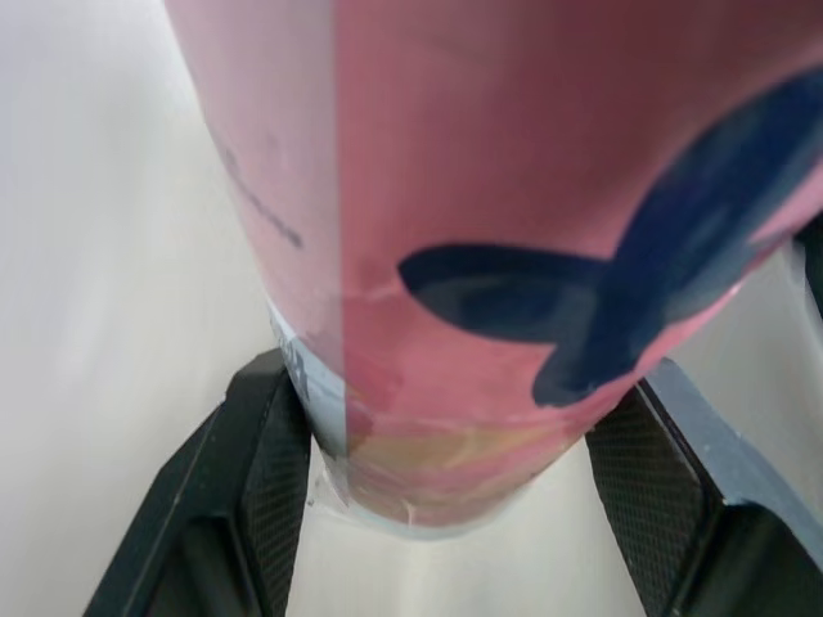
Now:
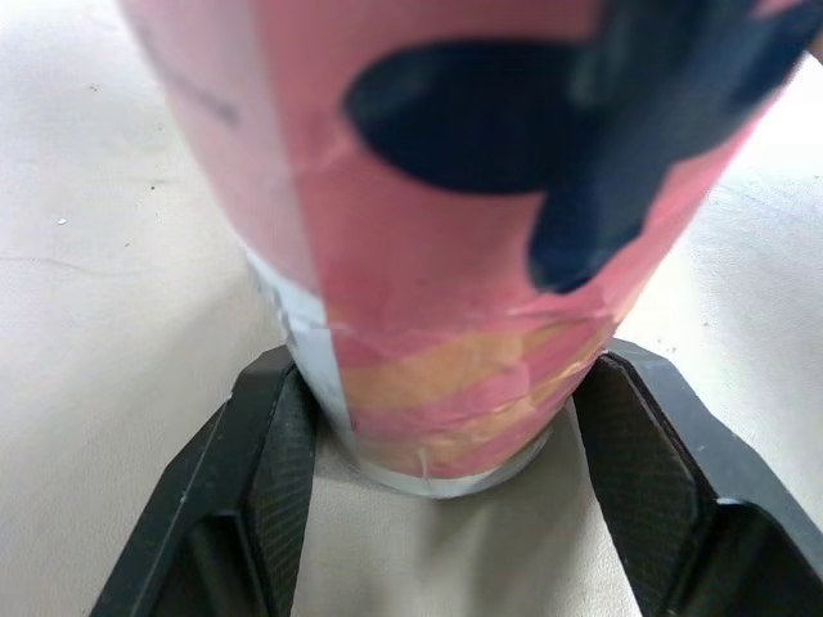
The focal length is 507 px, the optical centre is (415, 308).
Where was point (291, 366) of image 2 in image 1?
on the gripper
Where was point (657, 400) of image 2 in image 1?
on the gripper
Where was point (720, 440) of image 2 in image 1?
on the gripper
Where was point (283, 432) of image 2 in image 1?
on the gripper
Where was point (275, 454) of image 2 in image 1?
on the gripper
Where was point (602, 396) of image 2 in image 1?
on the gripper
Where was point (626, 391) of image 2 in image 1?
on the gripper
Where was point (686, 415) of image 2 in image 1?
on the gripper
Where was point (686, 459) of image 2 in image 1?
on the gripper
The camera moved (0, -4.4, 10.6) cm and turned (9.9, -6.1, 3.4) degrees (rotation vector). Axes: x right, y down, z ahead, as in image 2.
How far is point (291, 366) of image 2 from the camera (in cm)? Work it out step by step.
Same point in image 1: it moves with the camera, so can't triangulate
Estimated depth ≈ 8.0 cm
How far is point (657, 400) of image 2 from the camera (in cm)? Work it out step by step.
Same point in image 1: it moves with the camera, so can't triangulate
Estimated depth ≈ 6.7 cm
